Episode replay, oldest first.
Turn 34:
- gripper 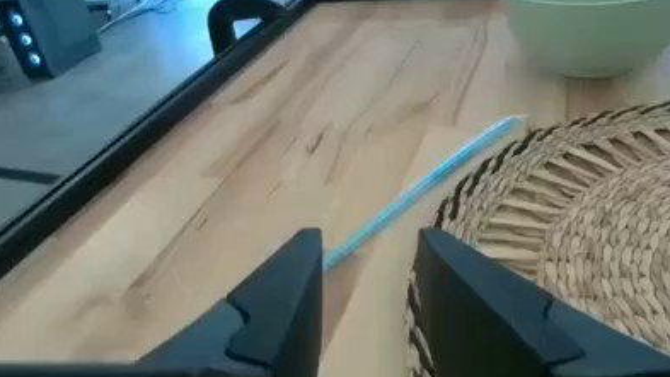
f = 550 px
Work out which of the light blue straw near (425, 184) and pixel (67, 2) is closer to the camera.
the light blue straw near (425, 184)
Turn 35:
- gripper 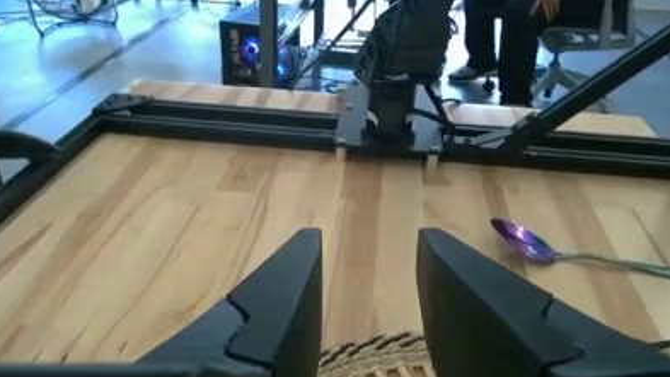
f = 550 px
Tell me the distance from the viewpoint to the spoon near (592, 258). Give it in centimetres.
51.3 centimeters
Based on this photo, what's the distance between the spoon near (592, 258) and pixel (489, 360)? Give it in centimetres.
49.1 centimeters
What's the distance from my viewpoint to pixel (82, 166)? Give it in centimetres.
62.7 centimeters
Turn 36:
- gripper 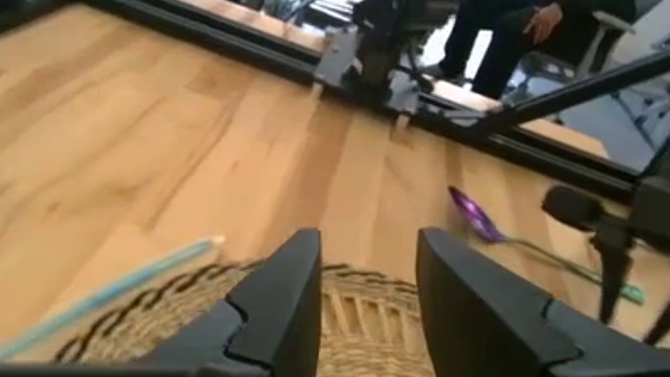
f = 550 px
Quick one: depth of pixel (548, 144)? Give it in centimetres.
70.2 centimeters
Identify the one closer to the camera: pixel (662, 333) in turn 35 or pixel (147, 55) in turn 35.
pixel (662, 333) in turn 35
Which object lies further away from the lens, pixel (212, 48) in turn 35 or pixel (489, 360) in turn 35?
pixel (212, 48) in turn 35
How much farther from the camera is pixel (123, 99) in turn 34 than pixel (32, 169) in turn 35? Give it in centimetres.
220.1 centimeters
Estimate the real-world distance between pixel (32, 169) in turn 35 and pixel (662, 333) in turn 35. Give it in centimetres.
61.5 centimeters
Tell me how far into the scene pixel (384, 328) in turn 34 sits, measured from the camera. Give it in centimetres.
26.8 centimeters
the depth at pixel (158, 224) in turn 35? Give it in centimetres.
53.6 centimeters
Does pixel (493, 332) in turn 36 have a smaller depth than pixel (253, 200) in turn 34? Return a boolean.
true
